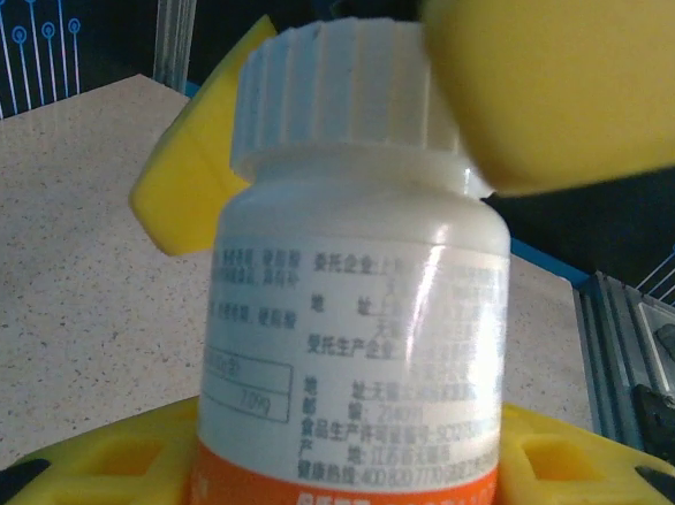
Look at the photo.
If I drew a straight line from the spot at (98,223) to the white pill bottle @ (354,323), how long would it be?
17.2 inches.

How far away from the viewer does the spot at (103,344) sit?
13.2 inches.

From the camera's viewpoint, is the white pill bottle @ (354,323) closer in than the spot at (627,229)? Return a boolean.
True

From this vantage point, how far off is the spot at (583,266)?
26.3 inches.

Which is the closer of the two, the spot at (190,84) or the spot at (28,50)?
The spot at (28,50).

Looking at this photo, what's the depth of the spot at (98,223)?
16.7 inches.

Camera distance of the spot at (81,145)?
19.8 inches.

